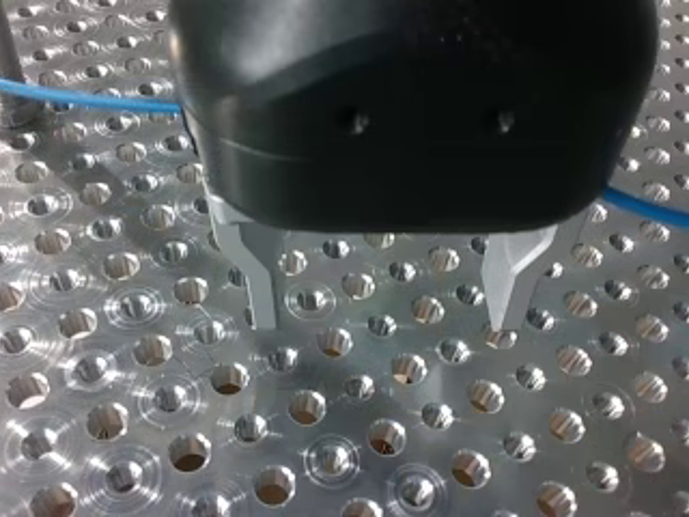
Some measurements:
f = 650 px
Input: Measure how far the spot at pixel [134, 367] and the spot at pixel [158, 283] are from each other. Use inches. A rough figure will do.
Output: 1 inch
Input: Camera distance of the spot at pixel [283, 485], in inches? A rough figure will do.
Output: 6 inches
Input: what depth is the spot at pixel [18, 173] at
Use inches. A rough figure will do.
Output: 8 inches
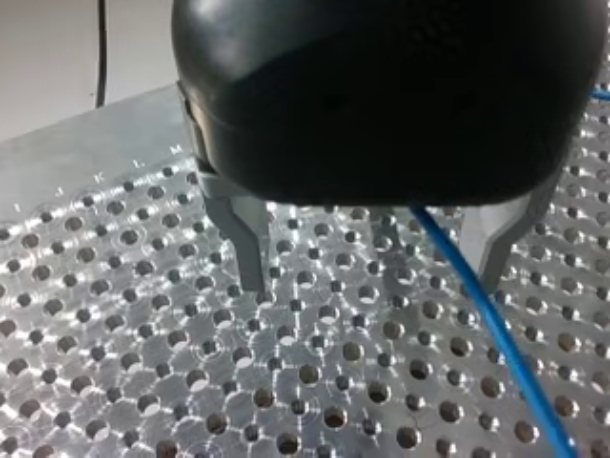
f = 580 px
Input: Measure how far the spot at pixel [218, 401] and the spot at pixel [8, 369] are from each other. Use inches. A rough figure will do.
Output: 3 inches
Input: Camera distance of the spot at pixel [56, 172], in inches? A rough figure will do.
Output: 12 inches
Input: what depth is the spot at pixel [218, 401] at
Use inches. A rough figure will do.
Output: 9 inches
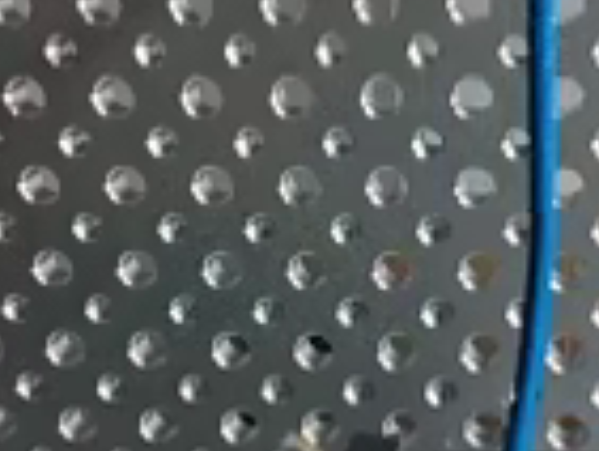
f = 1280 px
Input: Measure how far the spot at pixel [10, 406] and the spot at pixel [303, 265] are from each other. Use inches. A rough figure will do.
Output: 3 inches
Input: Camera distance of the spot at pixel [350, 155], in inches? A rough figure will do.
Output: 11 inches
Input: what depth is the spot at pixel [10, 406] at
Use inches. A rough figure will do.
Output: 13 inches
